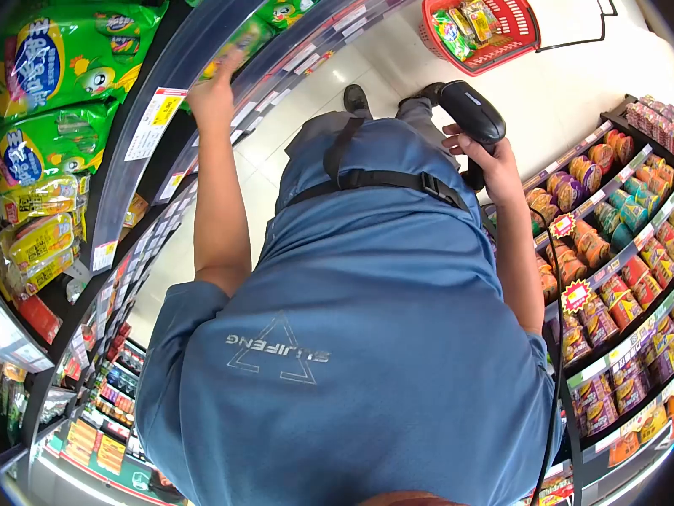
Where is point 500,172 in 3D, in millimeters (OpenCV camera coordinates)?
(211, -100, 272)

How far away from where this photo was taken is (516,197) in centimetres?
28.0

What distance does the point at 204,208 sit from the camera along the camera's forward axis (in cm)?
32.5

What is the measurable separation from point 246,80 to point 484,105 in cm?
38.4

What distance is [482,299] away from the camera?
0.22 metres

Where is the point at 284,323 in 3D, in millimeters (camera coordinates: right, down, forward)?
(-37, 50, 176)

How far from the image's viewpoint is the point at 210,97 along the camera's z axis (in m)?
0.26

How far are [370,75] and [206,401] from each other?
1.13 metres

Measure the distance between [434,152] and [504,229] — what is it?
151 millimetres

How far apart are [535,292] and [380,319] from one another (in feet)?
0.97

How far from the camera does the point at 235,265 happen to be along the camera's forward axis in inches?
12.70

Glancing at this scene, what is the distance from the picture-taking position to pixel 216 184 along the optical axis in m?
0.32

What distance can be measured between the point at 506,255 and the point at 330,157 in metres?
0.28

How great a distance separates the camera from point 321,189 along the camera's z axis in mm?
304

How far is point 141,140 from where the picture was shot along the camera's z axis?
0.634 feet

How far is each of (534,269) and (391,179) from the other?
0.26 meters

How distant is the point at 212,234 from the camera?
327 millimetres

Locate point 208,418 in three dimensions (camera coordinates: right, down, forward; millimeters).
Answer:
(-84, 111, 130)
